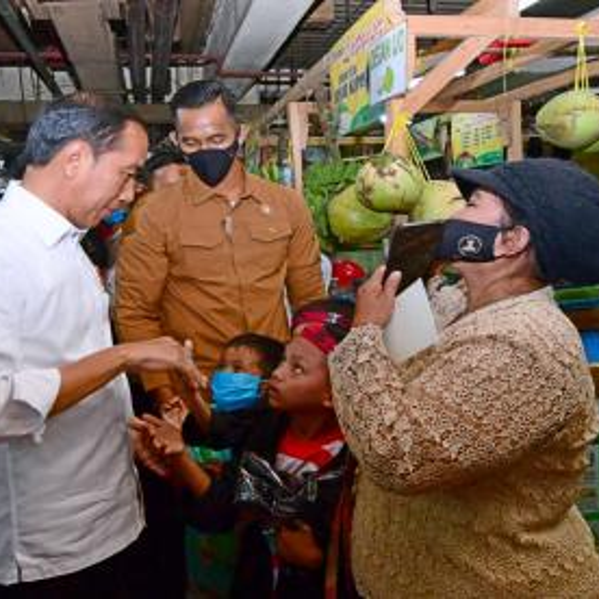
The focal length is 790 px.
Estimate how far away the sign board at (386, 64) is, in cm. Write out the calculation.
Edges: (405, 24), (372, 104)
Physical size ~ 29.8 cm
Apparent size = sqrt((405 - 372)**2 + (104 - 24)**2) = 87 px
Depth = focal length * physical size / apparent size = 790 * 29.8 / 87 = 270.6 cm
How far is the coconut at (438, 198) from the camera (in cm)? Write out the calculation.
Edges: (416, 204), (464, 204)
Physical size ~ 18.0 cm
Apparent size = 464 - 416 = 48 px
Depth = focal length * physical size / apparent size = 790 * 18.0 / 48 = 296.2 cm
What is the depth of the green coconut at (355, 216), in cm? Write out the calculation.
Edges: (329, 201), (380, 241)
Physical size ~ 31.0 cm
Apparent size = sqrt((380 - 329)**2 + (241 - 201)**2) = 65 px
Depth = focal length * physical size / apparent size = 790 * 31.0 / 65 = 376.8 cm
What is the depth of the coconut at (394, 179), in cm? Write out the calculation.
Edges: (355, 183), (425, 183)
Physical size ~ 24.6 cm
Apparent size = 425 - 355 = 70 px
Depth = focal length * physical size / apparent size = 790 * 24.6 / 70 = 277.6 cm
